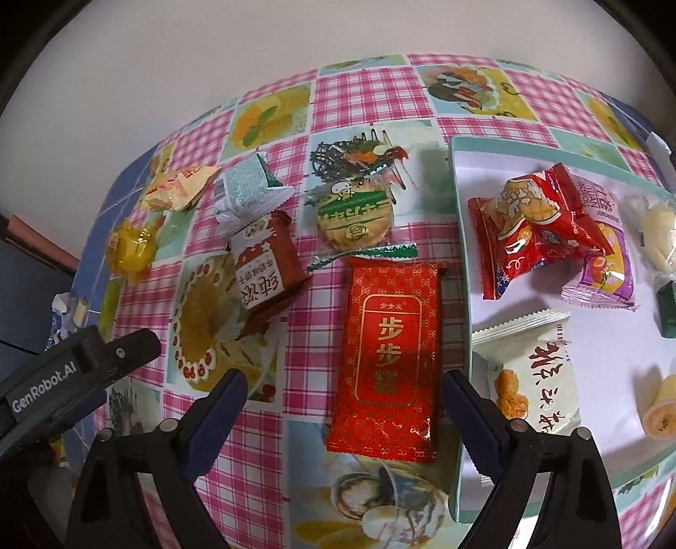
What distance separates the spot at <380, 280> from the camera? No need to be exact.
Roughly 15 centimeters.
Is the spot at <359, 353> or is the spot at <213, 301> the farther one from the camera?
The spot at <213, 301>.
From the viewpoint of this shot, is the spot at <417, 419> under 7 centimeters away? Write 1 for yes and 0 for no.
0
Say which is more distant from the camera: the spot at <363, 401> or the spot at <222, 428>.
The spot at <363, 401>.
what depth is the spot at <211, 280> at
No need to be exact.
Roughly 20 centimeters.
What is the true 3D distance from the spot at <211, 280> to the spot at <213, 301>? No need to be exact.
Roughly 2 centimeters.
